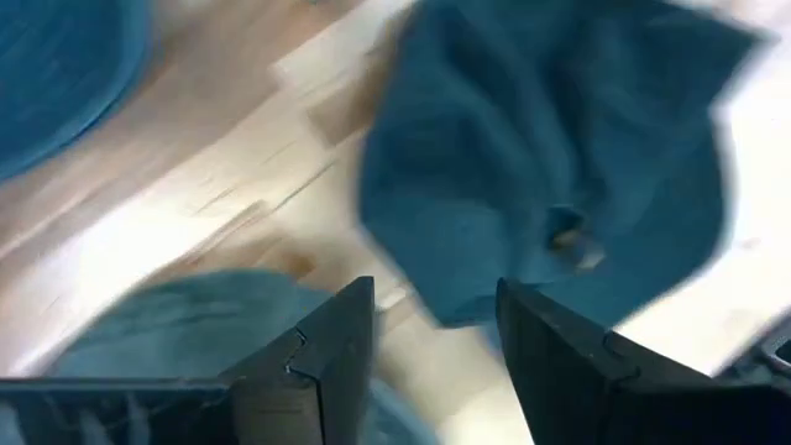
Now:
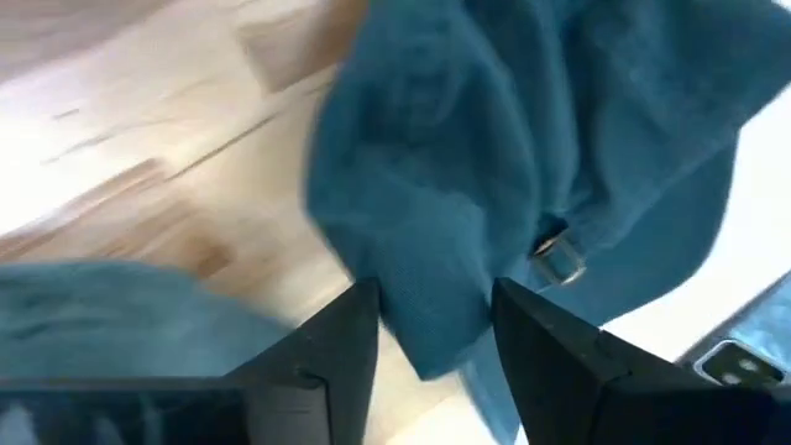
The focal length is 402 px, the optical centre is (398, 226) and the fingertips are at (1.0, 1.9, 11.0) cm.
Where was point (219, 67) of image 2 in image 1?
[295, 136]
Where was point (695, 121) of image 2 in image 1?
[666, 122]
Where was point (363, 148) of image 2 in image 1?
[394, 176]
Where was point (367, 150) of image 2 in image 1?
[397, 177]
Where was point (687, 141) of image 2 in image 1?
[662, 134]
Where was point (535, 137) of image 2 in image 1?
[530, 151]
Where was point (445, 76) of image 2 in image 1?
[444, 118]
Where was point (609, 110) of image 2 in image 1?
[594, 119]
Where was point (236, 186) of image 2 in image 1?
[313, 213]
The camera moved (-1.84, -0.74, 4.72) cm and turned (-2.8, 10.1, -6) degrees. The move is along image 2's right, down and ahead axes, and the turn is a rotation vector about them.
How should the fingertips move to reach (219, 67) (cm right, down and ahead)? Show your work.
Match in image 1: (295, 136)
Lens distortion: small, but the shift is too small to rely on once the turn is undone
Depth by eye ≈ 12.2 cm
Right of the camera = (x − centre x) × depth ÷ focal length = (219 − 398) × 12.2 ÷ 402 = -5.4 cm
Down from the camera = (y − centre y) × depth ÷ focal length = (67 − 226) × 12.2 ÷ 402 = -4.8 cm
Offset = (right, down, depth) − fingertips = (-5.4, -4.8, 12.2) − (1.0, 1.9, 11.0) = (-6.4, -6.7, 1.2) cm
Would the fingertips close on that exact spot? no
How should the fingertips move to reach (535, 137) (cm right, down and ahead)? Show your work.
Match in image 1: (530, 151)
Lens distortion: small
With the camera's turn undone = (530, 151) rotated by (2.8, -10.1, 6) degrees = (464, 144)
Disparity in x = 464 − 535 = -71 px
Pixels from centre = 464 − 398 = 66 px
Depth = (focal length × move right − pixels from centre × move ahead) ÷ disparity = (402 × (-1.84) − 66 × 4.72) ÷ (-71) = (-739.68 − 311.52) ÷ (-71) = -1051.2 ÷ (-71) = 14.8 cm
Right of the camera = (x − centre x) × depth ÷ focal length = (535 − 398) × 14.8 ÷ 402 = 5.0 cm
Down from the camera = (y − centre y) × depth ÷ focal length = (137 − 226) × 14.8 ÷ 402 = -3.3 cm
Offset = (right, down, depth) − fingertips = (5.0, -3.3, 14.8) − (1.0, 1.9, 11.0) = (4.0, -5.2, 3.8) cm
Would the fingertips close on that exact spot? no
